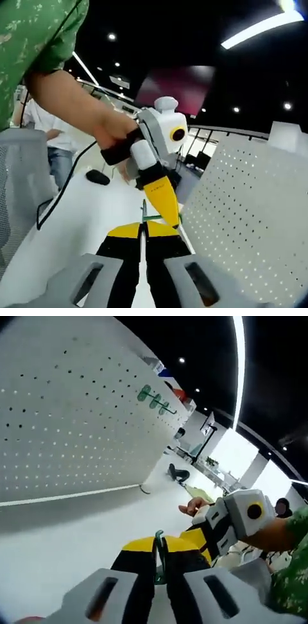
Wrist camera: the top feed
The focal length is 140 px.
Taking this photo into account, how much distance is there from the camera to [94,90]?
17.506 feet

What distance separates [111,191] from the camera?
477mm

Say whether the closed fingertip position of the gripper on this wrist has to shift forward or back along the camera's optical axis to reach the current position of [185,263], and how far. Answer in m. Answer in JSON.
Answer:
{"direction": "back", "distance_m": 0.078}

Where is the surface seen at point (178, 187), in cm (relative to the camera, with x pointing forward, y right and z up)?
(253.5, 48.2, -64.5)

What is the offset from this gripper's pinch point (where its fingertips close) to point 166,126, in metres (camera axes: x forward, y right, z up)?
(0.066, 0.017, 0.099)

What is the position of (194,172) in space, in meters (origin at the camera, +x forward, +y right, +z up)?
(2.414, 0.743, -0.344)

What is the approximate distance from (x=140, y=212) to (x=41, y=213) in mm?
316

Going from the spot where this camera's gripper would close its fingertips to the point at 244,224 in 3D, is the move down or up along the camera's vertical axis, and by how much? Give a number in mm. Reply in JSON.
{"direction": "down", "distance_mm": 101}

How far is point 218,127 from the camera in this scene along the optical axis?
492.3 cm

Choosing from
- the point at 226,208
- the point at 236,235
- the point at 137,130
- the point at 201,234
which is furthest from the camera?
the point at 201,234

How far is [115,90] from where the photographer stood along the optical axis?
5713mm

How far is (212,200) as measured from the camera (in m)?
0.375

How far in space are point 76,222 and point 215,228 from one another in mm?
360

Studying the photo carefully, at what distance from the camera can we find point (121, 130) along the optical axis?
0.657 ft

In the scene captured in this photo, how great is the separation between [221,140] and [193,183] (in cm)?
188.8

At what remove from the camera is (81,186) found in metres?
0.398

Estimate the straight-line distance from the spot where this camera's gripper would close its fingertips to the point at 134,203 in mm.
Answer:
379

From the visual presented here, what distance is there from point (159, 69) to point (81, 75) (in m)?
5.395

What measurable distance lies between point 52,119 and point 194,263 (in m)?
1.150

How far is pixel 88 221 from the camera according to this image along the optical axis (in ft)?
0.904

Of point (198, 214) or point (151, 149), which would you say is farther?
point (198, 214)

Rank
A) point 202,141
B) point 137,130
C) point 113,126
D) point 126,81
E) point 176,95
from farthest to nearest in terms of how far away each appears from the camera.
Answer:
point 202,141 > point 126,81 > point 176,95 > point 113,126 > point 137,130

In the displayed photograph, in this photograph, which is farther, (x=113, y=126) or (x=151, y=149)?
(x=113, y=126)

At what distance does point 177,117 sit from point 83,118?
15.4 centimetres

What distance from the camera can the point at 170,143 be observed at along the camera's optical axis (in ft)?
0.707

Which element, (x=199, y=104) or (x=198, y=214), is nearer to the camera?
(x=198, y=214)

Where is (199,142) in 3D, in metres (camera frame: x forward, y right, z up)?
(5.708, 1.984, 0.497)
